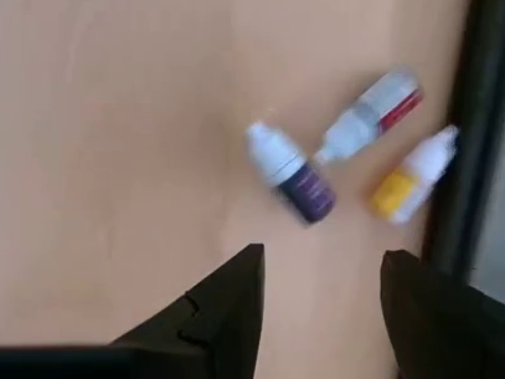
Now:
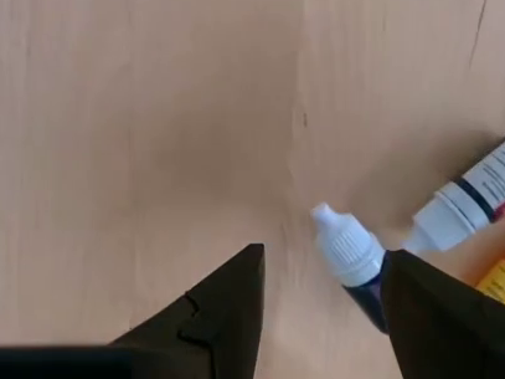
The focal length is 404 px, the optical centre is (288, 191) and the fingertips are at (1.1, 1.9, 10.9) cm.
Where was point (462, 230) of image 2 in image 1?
[359, 138]
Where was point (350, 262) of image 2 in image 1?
[277, 164]
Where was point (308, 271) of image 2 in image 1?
[248, 180]
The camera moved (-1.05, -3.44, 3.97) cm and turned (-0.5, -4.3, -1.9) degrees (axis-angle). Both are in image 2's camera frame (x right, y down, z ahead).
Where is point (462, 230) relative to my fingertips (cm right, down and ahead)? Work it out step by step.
Same point in image 1: (359, 138)
Lens distortion: small
Corrected for the turn = (359, 138) rotated by (0.5, 4.3, 1.9) degrees = (393, 136)
Disparity in y = 136 - 230 = -94 px
Pixels from centre = 136 - 191 = -55 px
Depth = (focal length × move down - pixels from centre × move ahead) / disparity = (404 × (-3.44) - (-55) × 3.97) / (-94) = (-1389.76 - (-218.35)) / (-94) = -1171.41 / (-94) = 12.5 cm
Right of the camera = (x - centre x) × depth / focal length = (462 - 288) × 12.5 / 404 = 5.4 cm
Down from the camera = (y - centre y) × depth / focal length = (230 - 191) × 12.5 / 404 = 1.2 cm
Offset = (right, down, depth) - fingertips = (5.4, 1.2, 12.5) - (1.1, 1.9, 10.9) = (4.3, -0.7, 1.6) cm
Between the fingers? no
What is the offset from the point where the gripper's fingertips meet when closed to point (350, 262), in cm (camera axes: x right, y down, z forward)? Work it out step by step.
Same point in image 1: (277, 164)
Lens distortion: small
Corrected for the turn = (277, 164) rotated by (0.5, 4.3, 1.9) degrees = (308, 161)
Disparity in y = 161 - 262 = -101 px
Pixels from centre = 161 - 191 = -30 px
Depth = (focal length × move down - pixels from centre × move ahead) / disparity = (404 × (-3.44) - (-30) × 3.97) / (-101) = (-1389.76 - (-119.1)) / (-101) = -1270.66 / (-101) = 12.6 cm
Right of the camera = (x - centre x) × depth / focal length = (350 - 288) × 12.6 / 404 = 1.9 cm
Down from the camera = (y - centre y) × depth / focal length = (262 - 191) × 12.6 / 404 = 2.2 cm
Offset = (right, down, depth) - fingertips = (1.9, 2.2, 12.6) - (1.1, 1.9, 10.9) = (0.8, 0.3, 1.7) cm
Between the fingers? maybe
